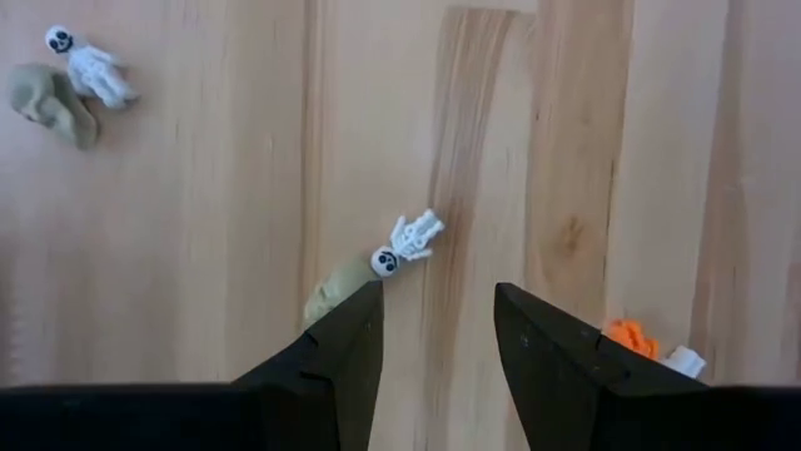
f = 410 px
distance gripper fingertips→the white skeleton at (93,64)?
(a) 7 in (b) 2 in (c) 13 in (d) 3 in
a
